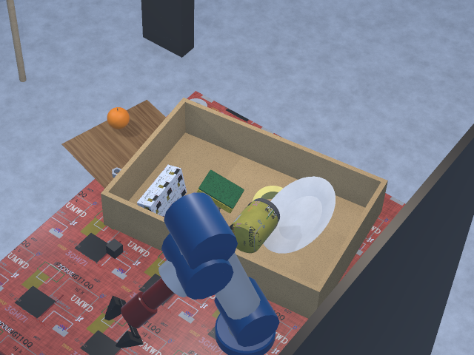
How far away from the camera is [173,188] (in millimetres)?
2672

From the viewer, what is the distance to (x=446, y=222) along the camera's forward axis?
240.2cm

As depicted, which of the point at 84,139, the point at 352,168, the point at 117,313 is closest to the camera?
the point at 117,313

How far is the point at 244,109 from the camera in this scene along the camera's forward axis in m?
4.215

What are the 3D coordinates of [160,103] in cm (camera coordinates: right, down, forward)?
(-31.0, -29.8, 422.0)

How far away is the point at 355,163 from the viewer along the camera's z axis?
158.78 inches

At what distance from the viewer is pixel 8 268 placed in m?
2.567

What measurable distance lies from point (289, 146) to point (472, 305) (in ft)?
4.016

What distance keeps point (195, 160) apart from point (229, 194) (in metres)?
0.214

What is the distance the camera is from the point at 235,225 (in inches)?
97.64

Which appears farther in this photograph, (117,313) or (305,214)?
(305,214)

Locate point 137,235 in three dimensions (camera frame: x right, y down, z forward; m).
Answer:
(-0.250, 0.146, 2.627)

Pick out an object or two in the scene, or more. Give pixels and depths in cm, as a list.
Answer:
- sponge [221, 191]: 265.5 cm
- box [164, 191]: 263.3 cm

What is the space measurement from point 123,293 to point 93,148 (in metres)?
0.498

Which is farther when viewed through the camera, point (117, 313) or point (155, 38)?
point (155, 38)

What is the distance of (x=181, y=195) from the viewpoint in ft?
8.908

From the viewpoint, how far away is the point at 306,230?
8.257 ft

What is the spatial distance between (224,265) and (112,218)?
0.620m
